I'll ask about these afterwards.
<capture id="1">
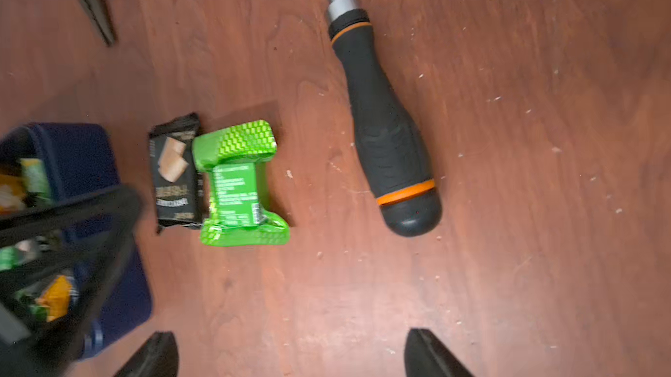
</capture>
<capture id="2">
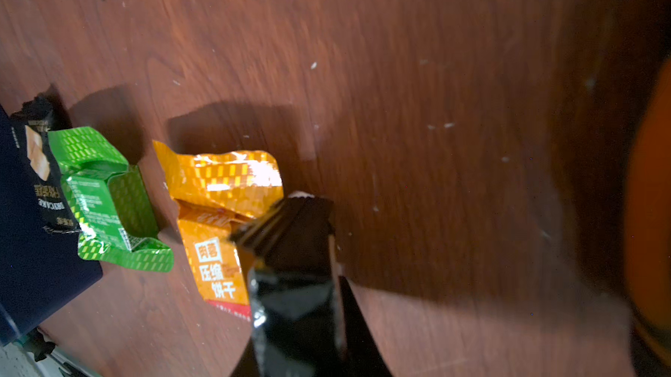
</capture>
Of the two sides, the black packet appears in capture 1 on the left.
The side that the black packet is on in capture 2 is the left.
